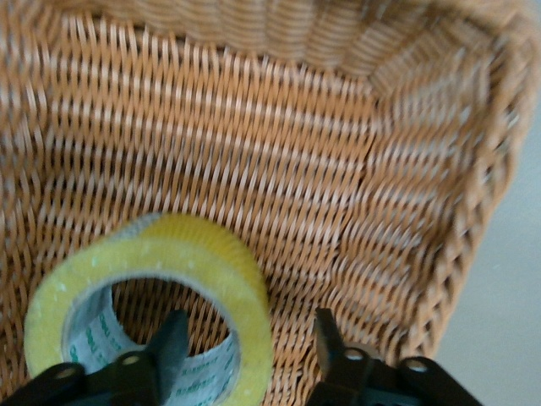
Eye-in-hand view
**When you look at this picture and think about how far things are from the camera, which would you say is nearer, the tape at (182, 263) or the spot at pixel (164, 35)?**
tape at (182, 263)

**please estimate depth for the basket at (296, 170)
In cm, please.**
18.0

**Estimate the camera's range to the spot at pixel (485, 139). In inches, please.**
5.0

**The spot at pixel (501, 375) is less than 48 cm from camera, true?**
yes

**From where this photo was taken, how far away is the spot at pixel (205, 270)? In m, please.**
0.134

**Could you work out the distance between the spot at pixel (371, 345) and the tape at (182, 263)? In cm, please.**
10.2

